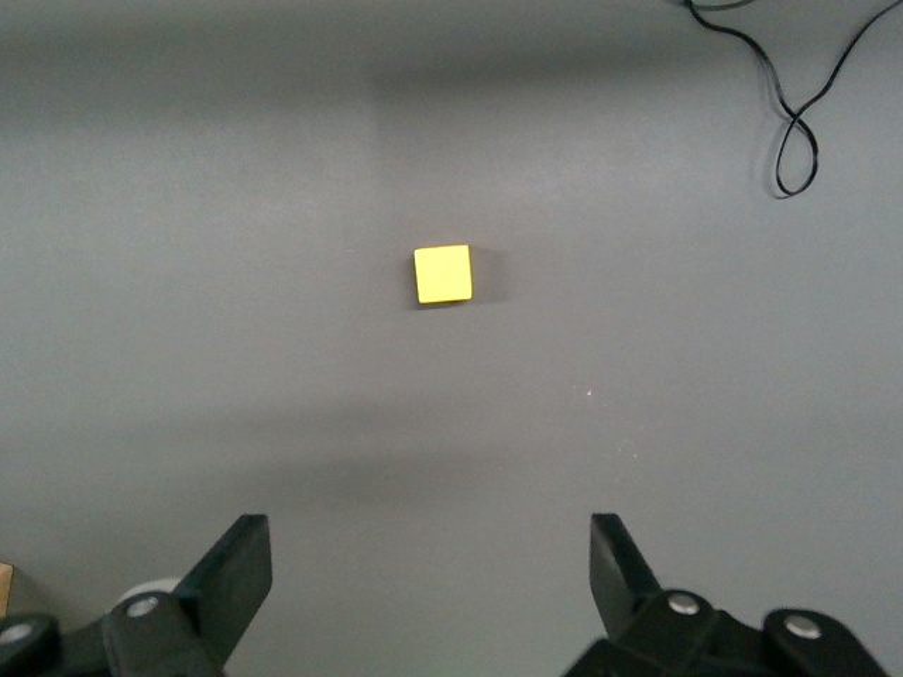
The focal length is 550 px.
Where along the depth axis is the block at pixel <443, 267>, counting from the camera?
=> 20.2 inches.
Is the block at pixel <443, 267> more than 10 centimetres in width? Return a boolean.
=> False
